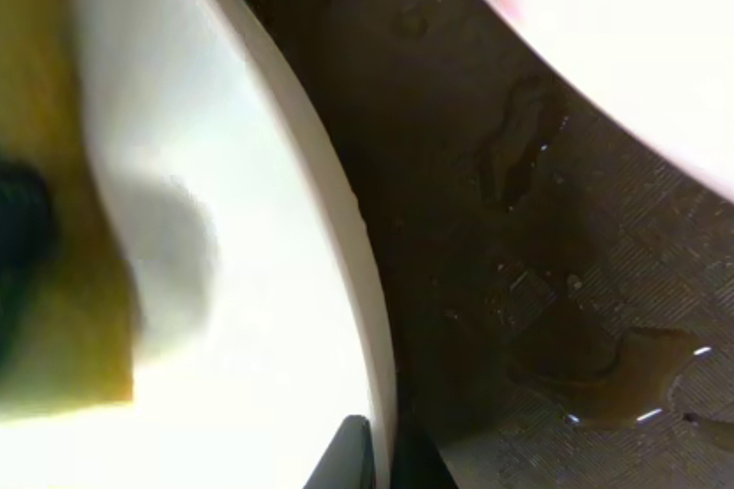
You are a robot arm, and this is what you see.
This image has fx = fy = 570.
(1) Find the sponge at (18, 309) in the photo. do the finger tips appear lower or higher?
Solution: Lower.
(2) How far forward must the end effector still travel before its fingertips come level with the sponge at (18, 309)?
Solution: 27 mm.
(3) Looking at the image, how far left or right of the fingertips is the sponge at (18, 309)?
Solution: 74 mm to the left.
